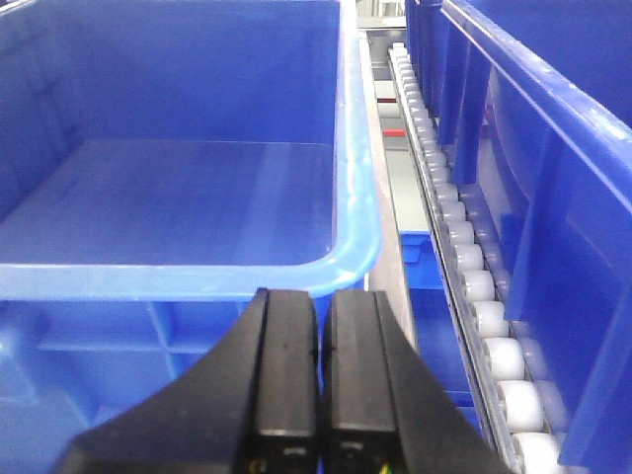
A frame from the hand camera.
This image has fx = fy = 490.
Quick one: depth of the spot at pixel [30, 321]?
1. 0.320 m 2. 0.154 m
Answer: 2.
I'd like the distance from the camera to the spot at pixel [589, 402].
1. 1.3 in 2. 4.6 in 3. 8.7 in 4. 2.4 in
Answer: 3.
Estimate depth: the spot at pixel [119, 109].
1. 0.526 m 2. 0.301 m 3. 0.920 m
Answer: 1.
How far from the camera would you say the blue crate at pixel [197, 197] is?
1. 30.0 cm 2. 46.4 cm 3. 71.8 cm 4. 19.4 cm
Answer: 2.
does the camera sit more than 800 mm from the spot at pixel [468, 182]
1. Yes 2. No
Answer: 2.
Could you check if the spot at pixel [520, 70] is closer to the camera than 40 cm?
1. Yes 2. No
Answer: 1.
